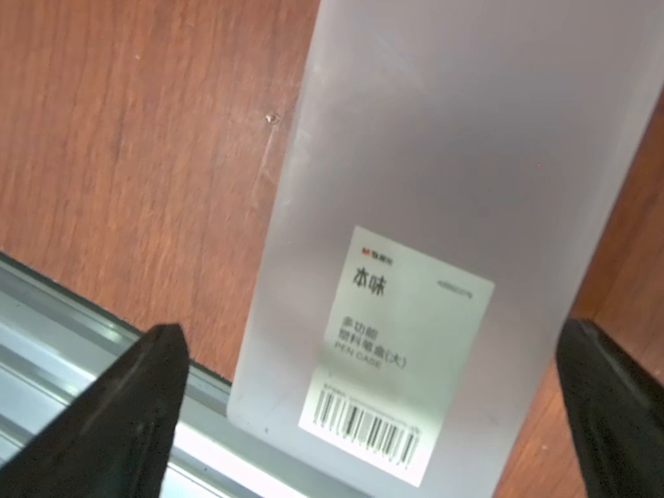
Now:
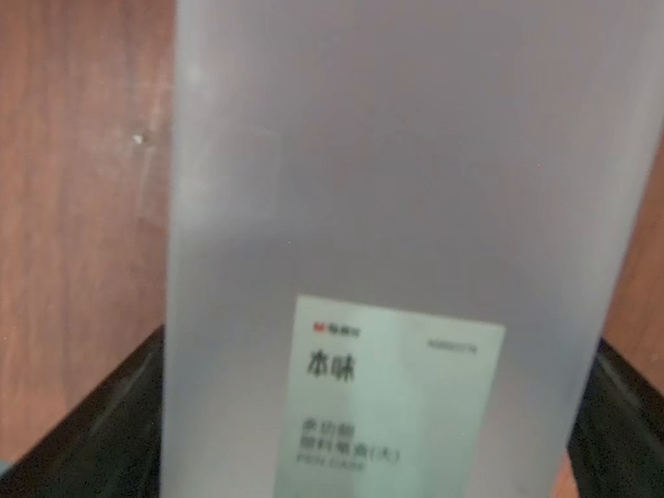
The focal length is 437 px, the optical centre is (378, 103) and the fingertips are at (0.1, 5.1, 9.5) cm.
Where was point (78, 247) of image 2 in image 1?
[218, 187]
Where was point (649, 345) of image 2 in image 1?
[652, 359]
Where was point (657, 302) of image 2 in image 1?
[661, 321]
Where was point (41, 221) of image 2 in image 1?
[199, 165]
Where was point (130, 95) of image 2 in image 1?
[268, 88]
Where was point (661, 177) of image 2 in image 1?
out of view
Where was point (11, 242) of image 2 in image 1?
[178, 176]
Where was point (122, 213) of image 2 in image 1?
[250, 169]
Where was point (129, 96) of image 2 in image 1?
[267, 88]
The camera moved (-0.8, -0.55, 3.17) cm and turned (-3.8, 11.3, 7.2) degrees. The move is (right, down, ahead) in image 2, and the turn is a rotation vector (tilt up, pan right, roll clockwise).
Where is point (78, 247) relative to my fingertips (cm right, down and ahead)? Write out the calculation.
In image 1: (218, 187)
Lens distortion: small
Without the rotation = (218, 187) rotated by (3.8, -11.3, -7.2) degrees = (126, 190)
Parallax in y = 190 - 247 = -57 px
Pixels from centre = 190 - 103 = 87 px
Depth = (focal length * move down - pixels from centre * move ahead) / parallax = (437 * (-0.55) - 87 * 3.17) / (-57) = (-240.35 - 275.79) / (-57) = -516.14 / (-57) = 9.1 cm
Right of the camera ≈ -6.2 cm
Down from the camera ≈ 2.8 cm
From the fingertips = (right, down, depth) - fingertips = (-6.2, 2.8, 9.1) - (0.1, 5.1, 9.5) = (-6.3, -2.3, -0.4) cm
If I closed now, would that point be between the fingertips? no
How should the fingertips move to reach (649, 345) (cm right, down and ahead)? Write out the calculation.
In image 1: (652, 359)
Lens distortion: small
Without the rotation = (652, 359) rotated by (3.8, -11.3, -7.2) degrees = (561, 273)
Parallax in x = 561 - 649 = -88 px
Pixels from centre = 561 - 378 = 183 px
Depth = (focal length * move right - pixels from centre * move ahead) / parallax = (437 * (-0.8) - 183 * 3.17) / (-88) = (-349.6 - 580.11) / (-88) = -929.71 / (-88) = 10.6 cm
Right of the camera ≈ 6.6 cm
Down from the camera ≈ 5.5 cm
From the fingertips = (right, down, depth) - fingertips = (6.6, 5.5, 10.6) - (0.1, 5.1, 9.5) = (6.5, 0.4, 1.1) cm
If I closed now, would that point be between the fingertips? no
